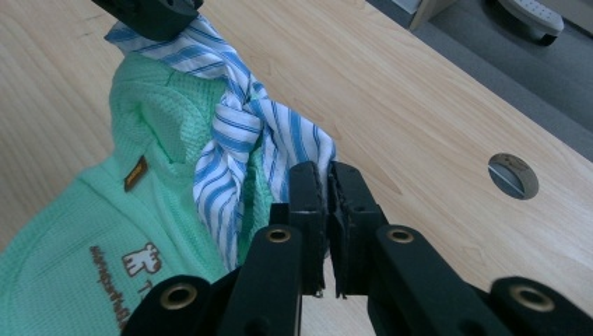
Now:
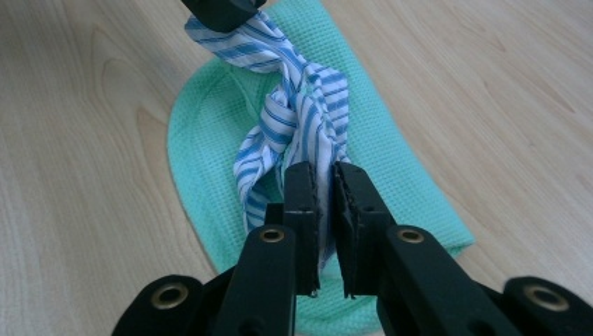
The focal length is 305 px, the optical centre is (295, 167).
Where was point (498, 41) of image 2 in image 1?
[335, 128]
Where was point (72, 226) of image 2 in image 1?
out of view
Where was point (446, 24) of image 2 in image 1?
hidden
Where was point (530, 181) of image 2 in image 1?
hidden
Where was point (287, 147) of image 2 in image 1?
moved
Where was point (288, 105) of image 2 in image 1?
moved
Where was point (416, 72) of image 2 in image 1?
hidden
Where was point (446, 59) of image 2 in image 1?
hidden
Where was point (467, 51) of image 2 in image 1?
hidden
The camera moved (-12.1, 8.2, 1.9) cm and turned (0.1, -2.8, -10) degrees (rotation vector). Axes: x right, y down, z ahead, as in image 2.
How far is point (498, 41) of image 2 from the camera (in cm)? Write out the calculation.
In image 1: (335, 128)
Lens distortion: small
Without the rotation = (335, 128) rotated by (-0.1, 2.8, 10) degrees = (356, 137)
Shift in x = 356 - 498 = -142 px
Pixels from centre = 356 - 295 = 61 px
Depth = (focal length * move right - pixels from centre * move ahead) / shift = (305 * (-12.1) - 61 * 1.9) / (-142) = (-3690.5 - 115.9) / (-142) = -3806.4 / (-142) = 26.8 cm
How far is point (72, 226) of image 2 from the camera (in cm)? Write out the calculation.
In image 1: out of view, so can't triangulate
Depth ≈ 13.7 cm
